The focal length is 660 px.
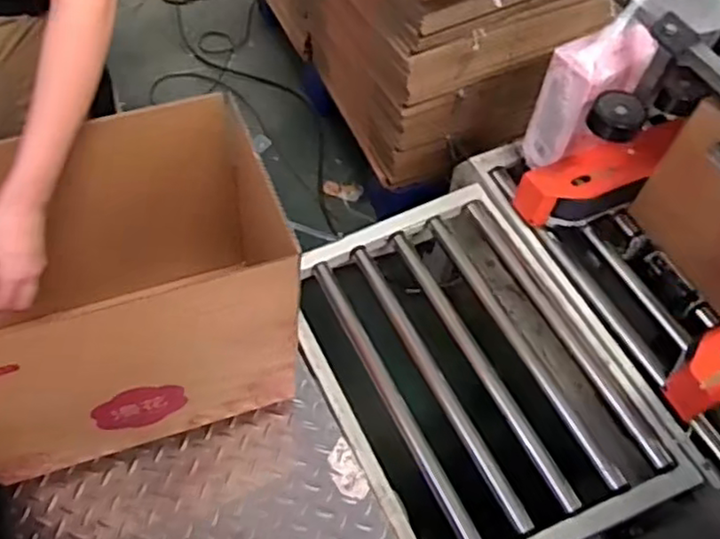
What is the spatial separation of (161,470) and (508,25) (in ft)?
3.409

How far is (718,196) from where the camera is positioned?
1.064m

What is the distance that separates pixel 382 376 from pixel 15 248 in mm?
632

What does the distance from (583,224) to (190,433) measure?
0.742m

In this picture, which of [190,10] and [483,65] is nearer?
[483,65]

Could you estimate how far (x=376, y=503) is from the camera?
95.1cm

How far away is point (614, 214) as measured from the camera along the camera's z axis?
1198 millimetres

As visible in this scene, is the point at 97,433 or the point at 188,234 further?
the point at 188,234

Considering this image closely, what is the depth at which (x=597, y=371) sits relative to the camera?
106.8cm

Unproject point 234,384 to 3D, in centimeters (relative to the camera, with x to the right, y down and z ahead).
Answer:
(-17.1, 15.6, 88.4)

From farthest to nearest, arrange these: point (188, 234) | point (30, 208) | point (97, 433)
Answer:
point (188, 234), point (97, 433), point (30, 208)

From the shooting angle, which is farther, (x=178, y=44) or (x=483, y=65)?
(x=178, y=44)

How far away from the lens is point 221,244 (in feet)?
3.392

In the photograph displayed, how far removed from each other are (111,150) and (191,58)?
142.1cm

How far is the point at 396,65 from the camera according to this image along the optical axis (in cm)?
135.3

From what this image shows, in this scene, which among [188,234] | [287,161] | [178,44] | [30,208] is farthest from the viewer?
[178,44]

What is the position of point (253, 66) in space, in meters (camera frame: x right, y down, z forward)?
(-0.342, -0.645, 2.092)

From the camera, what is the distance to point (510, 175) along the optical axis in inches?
49.08

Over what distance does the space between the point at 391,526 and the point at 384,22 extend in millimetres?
935

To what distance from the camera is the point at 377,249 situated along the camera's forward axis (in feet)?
3.884

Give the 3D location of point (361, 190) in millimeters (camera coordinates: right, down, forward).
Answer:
(1, -214, 1804)

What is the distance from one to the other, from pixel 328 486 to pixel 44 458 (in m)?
0.392

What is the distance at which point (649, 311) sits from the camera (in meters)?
1.190
